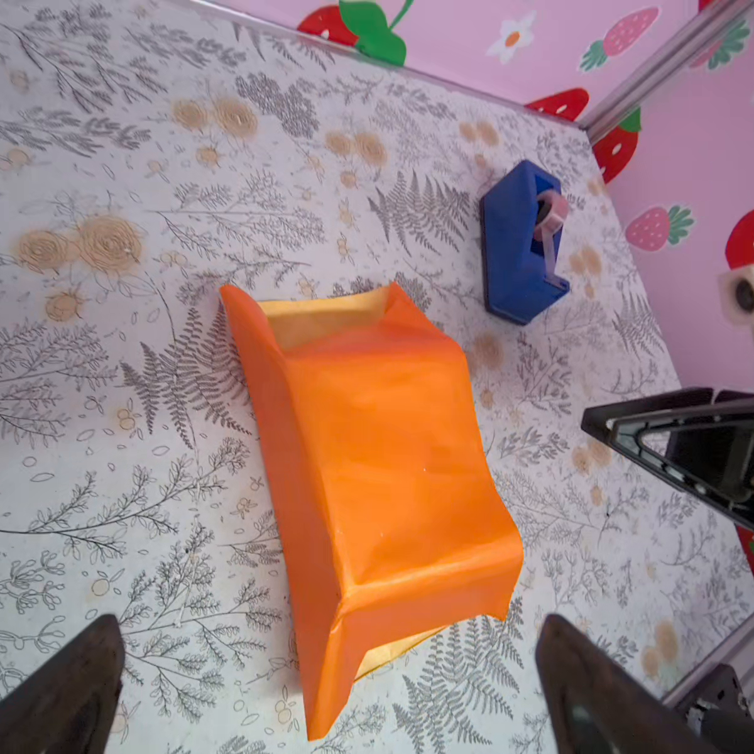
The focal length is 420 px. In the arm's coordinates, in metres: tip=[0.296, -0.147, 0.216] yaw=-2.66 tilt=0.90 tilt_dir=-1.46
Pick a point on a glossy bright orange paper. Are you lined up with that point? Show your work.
Glossy bright orange paper: pixel (398, 532)
Where the gripper would land if lowered straight down: (192, 589)
Error right in the picture: about 0.105 m
Error up in the picture: about 0.031 m
Picture right, in the arm's axes = (cos(yaw), sin(yaw)) = (cos(-2.66), sin(-2.66)) = (-0.886, -0.463)
Picture up, in the arm's axes = (-sin(yaw), cos(yaw)) = (0.463, -0.886)
Move = error right * picture right + error up * picture up = 0.105 * (-0.886, -0.463) + 0.031 * (0.463, -0.886) = (-0.079, -0.076) m
New position = tip + move = (0.296, -0.147) + (-0.079, -0.076) = (0.217, -0.223) m
Distance to move = sqrt((-0.079)^2 + (-0.076)^2) = 0.110 m
Lined up (within 0.02 m)? 0.110 >= 0.02, so no
